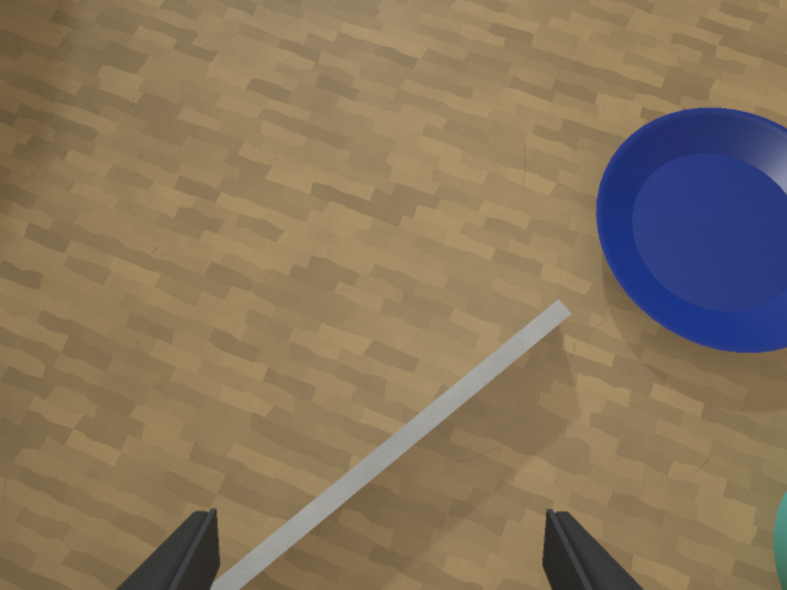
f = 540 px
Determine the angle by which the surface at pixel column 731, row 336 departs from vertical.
Around 64 deg.
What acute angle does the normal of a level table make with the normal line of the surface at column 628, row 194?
Around 24 deg.
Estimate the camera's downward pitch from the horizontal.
Around 76 deg.
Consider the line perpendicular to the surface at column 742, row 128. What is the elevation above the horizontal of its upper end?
Around 64 deg.
